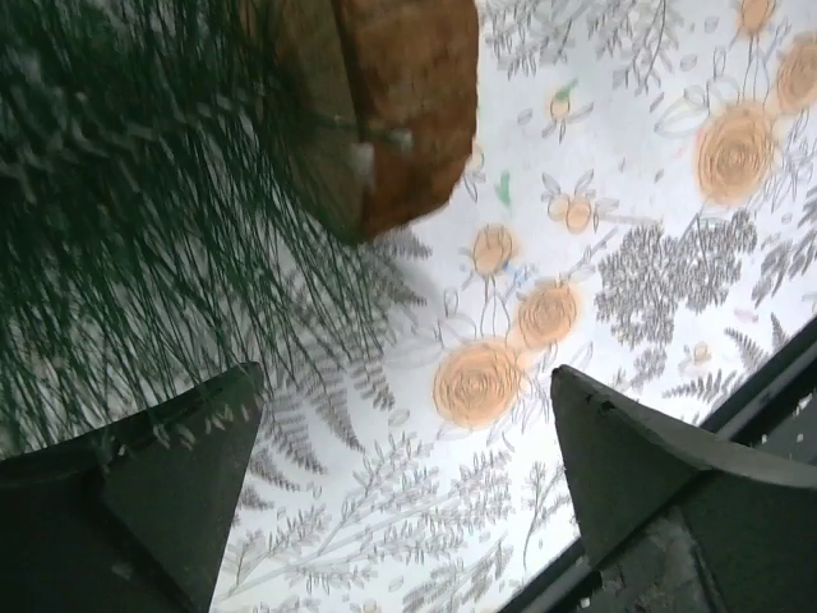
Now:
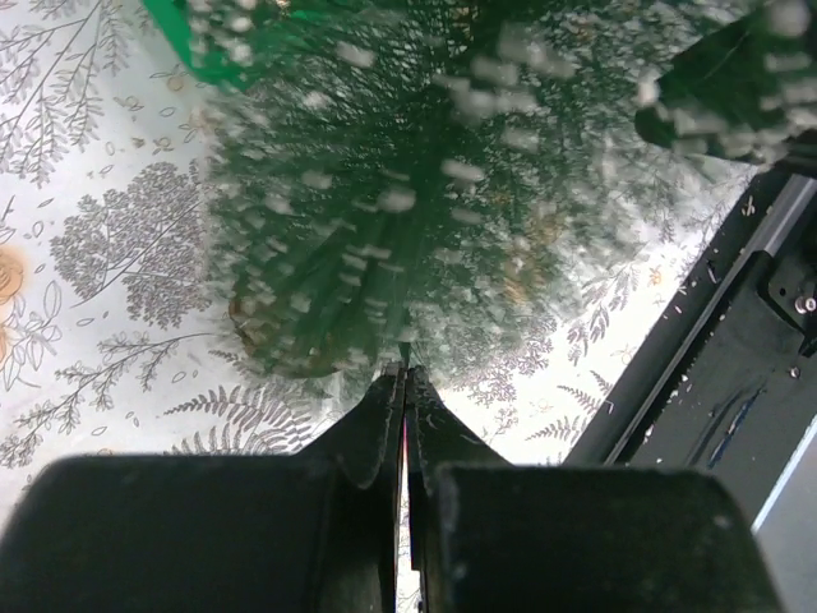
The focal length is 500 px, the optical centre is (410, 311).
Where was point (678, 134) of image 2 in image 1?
moved
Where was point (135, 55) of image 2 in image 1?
out of view
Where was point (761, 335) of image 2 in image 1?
out of view
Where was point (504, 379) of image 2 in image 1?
[665, 312]
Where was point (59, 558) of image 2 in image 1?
on the gripper
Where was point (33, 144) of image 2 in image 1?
out of view
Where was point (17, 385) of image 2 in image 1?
out of view
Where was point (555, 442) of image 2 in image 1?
[697, 402]
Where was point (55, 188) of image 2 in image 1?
out of view
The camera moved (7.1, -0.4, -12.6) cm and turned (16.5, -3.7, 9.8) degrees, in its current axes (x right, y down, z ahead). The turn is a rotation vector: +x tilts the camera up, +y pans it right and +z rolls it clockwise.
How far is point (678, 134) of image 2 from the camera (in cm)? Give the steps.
Match in image 1: it moved, so can't triangulate
Depth ≈ 8.8 cm
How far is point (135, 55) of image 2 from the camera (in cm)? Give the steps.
Match in image 1: out of view, so can't triangulate
Depth ≈ 28.7 cm
